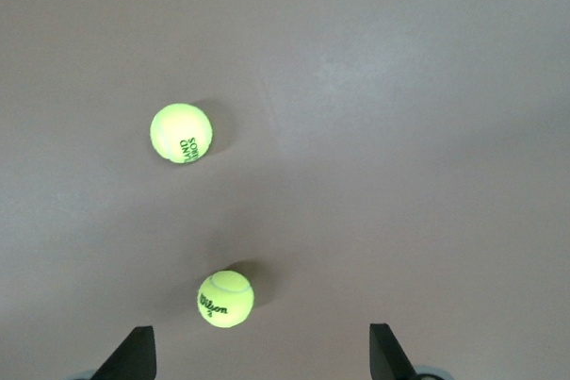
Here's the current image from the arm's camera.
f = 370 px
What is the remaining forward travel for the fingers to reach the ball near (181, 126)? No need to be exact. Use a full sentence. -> Along where the gripper points, the separation between its tips and the ball near (181, 126) is 24 cm.
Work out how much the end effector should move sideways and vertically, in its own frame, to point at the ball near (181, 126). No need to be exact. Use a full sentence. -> The alignment correction needed for the ball near (181, 126) in the gripper frame is 10 cm to the left and 11 cm up.
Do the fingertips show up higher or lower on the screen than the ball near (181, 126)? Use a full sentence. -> In the picture, the fingertips appear lower than the ball near (181, 126).
